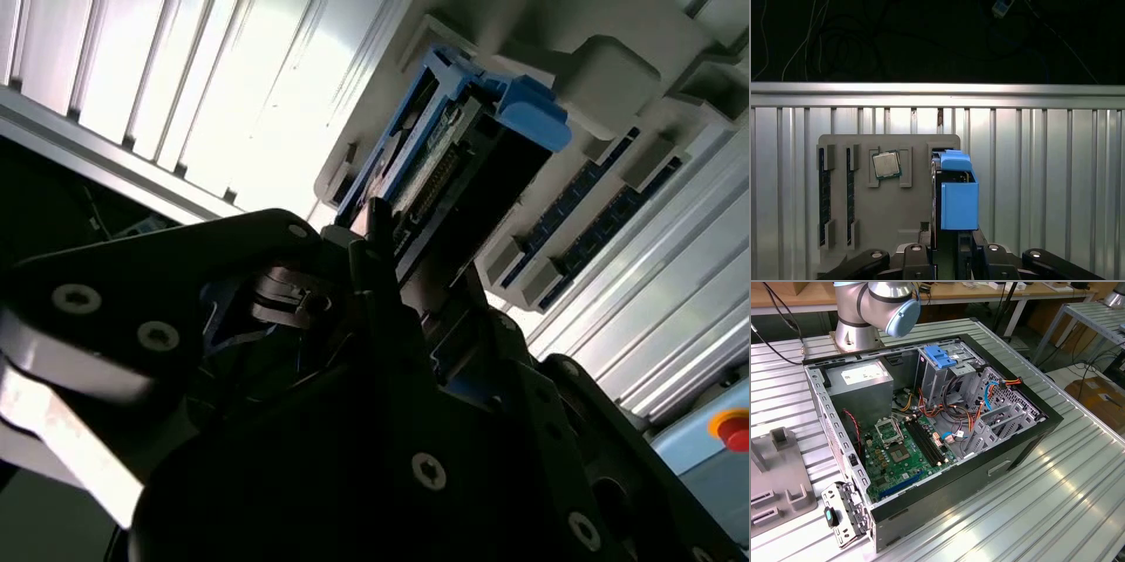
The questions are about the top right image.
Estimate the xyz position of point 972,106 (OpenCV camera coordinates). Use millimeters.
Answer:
(52, -55, 350)

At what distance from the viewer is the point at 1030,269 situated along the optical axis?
0.343ft

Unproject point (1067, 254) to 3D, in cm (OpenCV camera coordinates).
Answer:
(20.3, 17.5, 35.7)

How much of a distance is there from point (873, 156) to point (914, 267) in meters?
0.251

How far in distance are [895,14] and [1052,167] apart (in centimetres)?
109.4

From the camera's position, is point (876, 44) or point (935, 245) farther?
point (876, 44)

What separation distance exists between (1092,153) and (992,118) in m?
0.166

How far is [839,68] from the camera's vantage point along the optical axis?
113.2cm

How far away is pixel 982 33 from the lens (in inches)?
44.93

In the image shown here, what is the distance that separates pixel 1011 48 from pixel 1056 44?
233 millimetres

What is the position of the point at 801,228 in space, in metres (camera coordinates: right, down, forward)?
(-0.206, 0.129, 0.344)

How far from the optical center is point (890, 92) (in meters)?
0.345

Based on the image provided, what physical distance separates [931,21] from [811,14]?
59.5 cm

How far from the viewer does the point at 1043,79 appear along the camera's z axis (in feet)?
3.765

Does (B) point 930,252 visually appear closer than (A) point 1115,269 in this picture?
Yes

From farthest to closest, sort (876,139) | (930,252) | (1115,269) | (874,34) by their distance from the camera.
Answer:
(874,34) > (1115,269) > (876,139) > (930,252)

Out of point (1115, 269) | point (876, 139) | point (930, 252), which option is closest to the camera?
point (930, 252)

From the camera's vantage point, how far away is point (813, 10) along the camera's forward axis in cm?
113.2

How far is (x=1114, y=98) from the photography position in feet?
1.162

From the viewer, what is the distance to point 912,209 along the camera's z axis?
1.116 feet

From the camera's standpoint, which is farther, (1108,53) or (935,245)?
(1108,53)

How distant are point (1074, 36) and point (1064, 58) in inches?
5.03

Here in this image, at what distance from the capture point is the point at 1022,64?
1.147 metres
